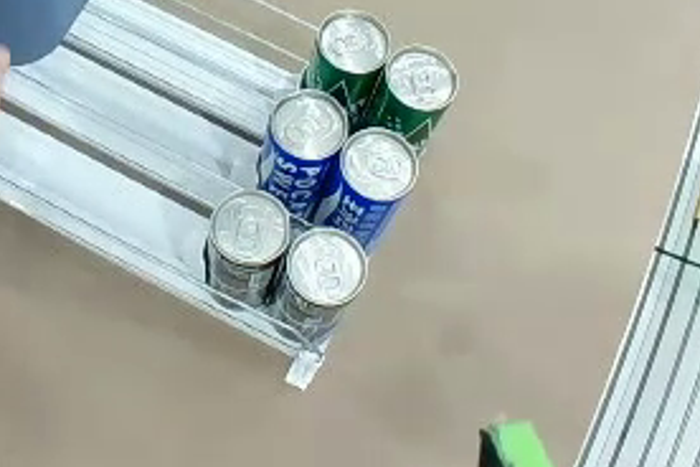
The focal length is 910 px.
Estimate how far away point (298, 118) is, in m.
0.595
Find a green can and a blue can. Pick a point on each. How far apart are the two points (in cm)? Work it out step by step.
Green can: pixel (422, 79), depth ≈ 61.7 cm
Blue can: pixel (303, 140), depth ≈ 58.9 cm
Gap in the image plane ≈ 9.4 cm
Depth gap = 61.7 - 58.9 = 2.8 cm
Straight-line distance = sqrt(gap in the image plane^2 + depth gap^2) = sqrt(9.4^2 + 2.8^2) = 9.8 cm
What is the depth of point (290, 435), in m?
0.649
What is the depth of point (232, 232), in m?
0.578
